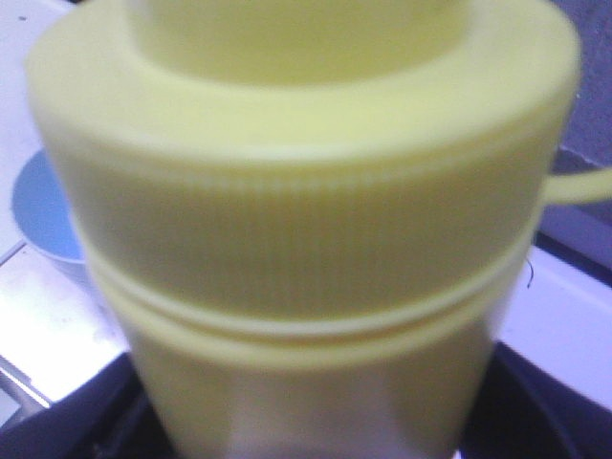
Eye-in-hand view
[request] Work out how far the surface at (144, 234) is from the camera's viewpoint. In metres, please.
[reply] Around 0.074 m.
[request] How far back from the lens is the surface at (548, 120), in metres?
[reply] Looks like 0.219 m.
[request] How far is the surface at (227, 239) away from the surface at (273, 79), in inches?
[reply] Looks like 1.4 in.
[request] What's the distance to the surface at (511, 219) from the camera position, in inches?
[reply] Looks like 7.9 in.
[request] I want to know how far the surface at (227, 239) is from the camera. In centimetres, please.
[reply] The depth is 7.1 cm.
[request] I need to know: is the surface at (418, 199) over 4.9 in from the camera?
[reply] No.
